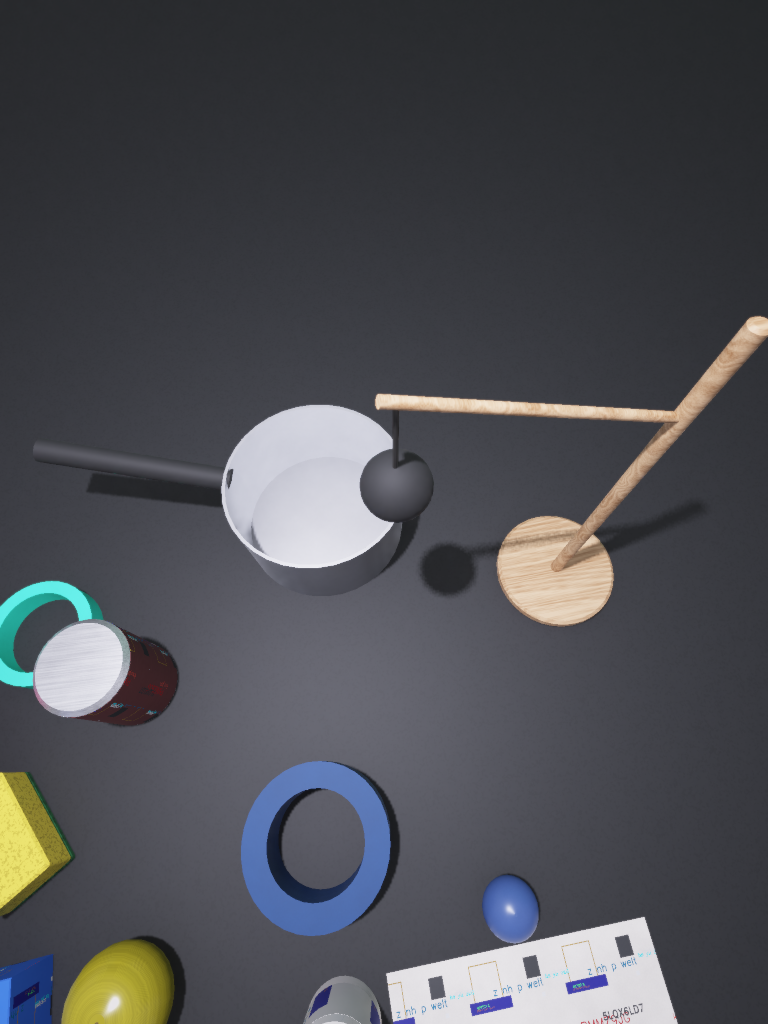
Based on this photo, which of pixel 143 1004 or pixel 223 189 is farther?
pixel 223 189

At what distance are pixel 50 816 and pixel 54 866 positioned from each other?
46 millimetres

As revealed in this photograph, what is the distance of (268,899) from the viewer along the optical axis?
39.8 cm

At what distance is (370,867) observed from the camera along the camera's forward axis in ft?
1.332

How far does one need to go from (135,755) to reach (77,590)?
167mm

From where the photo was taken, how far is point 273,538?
1.864ft

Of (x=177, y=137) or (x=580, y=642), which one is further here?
(x=177, y=137)

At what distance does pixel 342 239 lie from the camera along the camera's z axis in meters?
0.766

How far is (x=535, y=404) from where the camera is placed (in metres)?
0.264

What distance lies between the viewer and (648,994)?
1.343ft

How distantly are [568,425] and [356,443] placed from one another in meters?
0.253

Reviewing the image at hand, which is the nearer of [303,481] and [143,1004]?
[143,1004]

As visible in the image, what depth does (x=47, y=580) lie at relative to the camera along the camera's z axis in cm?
55.6

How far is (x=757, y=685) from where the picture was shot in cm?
50.3

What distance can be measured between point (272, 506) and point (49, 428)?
0.968 ft

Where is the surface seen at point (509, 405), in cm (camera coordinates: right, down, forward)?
(6.0, -5.1, 25.8)

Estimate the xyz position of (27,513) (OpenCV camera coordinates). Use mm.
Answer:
(-392, 2, 589)
